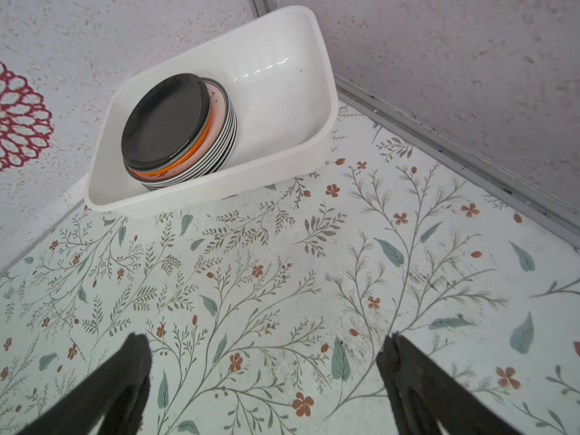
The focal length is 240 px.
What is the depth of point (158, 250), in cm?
34.7
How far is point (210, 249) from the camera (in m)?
0.320
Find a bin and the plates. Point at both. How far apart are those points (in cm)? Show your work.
Bin: at (286, 95), depth: about 37.9 cm
Plates: at (167, 120), depth: about 34.8 cm
Difference in the image plane: about 18.0 cm
Depth difference = 37.9 - 34.8 = 3.1 cm
Distance = sqrt(difference in the image plane^2 + depth difference^2) = sqrt(18.0^2 + 3.1^2) = 18.3 cm
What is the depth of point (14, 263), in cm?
44.1
